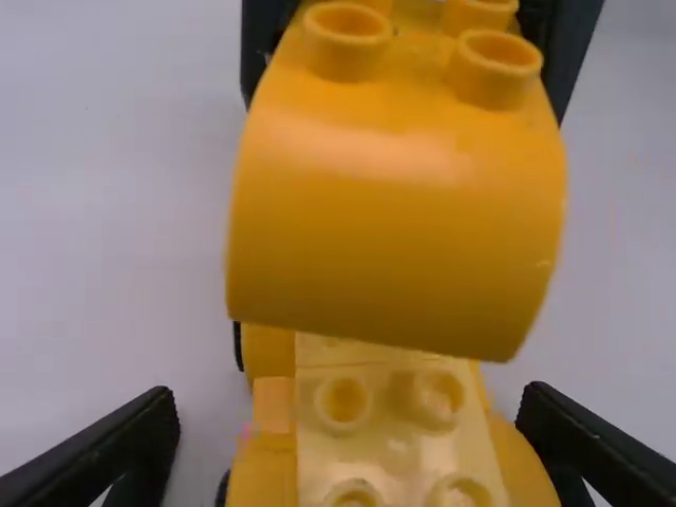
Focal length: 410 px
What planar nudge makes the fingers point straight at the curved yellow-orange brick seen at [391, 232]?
0.4 centimetres right and 5.8 centimetres up, roughly.

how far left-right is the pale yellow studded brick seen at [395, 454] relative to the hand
I'd say 0.7 centimetres right.

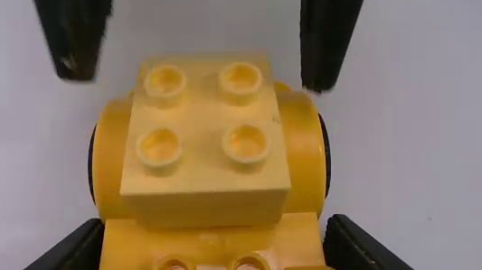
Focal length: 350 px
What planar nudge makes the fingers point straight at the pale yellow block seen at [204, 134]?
0.3 centimetres left and 3.5 centimetres up, roughly.

